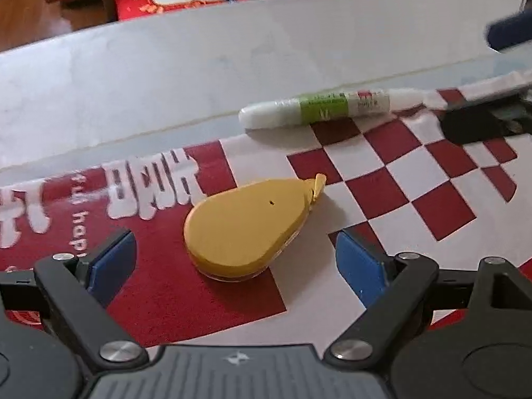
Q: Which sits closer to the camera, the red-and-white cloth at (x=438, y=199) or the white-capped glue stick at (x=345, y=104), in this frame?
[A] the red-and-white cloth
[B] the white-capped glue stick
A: A
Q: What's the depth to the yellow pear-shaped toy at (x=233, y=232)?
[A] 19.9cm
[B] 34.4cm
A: A
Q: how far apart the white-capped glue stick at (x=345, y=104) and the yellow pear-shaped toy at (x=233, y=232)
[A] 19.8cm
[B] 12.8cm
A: B
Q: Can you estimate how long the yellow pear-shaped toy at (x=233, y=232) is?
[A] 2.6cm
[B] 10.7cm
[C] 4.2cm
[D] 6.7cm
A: D
